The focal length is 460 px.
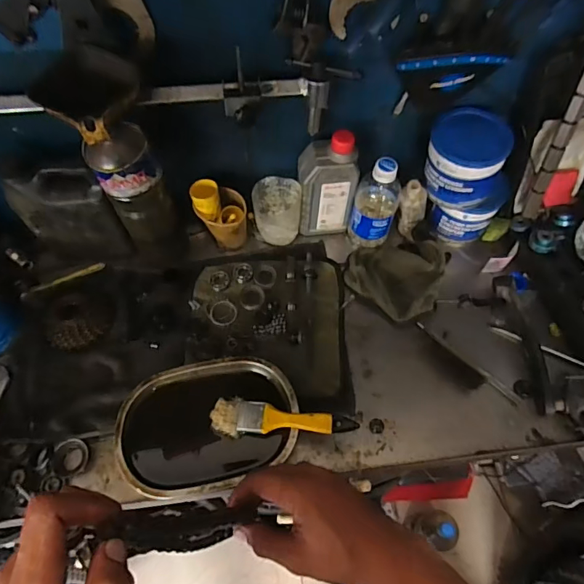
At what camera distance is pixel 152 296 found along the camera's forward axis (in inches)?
27.25

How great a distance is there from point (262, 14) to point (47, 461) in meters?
0.580

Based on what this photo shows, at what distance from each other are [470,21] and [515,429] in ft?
1.568

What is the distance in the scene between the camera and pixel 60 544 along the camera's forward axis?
0.253 metres

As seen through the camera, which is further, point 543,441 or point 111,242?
point 111,242

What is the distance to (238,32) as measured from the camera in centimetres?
50.3

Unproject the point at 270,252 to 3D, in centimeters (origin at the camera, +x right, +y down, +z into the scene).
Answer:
(-3.5, -6.3, 72.9)

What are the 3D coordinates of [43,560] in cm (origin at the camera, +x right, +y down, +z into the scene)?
(-13.2, 14.3, 24.6)

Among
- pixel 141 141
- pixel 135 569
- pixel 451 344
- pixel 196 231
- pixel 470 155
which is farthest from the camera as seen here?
pixel 135 569

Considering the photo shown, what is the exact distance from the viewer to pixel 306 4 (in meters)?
0.479

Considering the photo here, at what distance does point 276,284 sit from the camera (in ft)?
2.261

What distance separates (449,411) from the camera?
60.3 centimetres

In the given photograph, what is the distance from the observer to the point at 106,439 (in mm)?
591

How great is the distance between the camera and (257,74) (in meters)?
0.535

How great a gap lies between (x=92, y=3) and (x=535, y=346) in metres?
0.644

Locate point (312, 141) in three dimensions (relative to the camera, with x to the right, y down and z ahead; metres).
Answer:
(0.028, -0.207, 0.634)

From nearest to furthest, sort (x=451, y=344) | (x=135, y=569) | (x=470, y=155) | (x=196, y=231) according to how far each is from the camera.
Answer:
(x=470, y=155), (x=451, y=344), (x=196, y=231), (x=135, y=569)

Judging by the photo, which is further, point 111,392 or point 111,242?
point 111,242

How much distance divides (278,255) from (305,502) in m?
0.424

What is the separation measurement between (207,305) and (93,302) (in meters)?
0.171

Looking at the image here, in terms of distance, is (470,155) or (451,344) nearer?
(470,155)

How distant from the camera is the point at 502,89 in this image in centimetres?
59.7

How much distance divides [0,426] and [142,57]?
0.486m
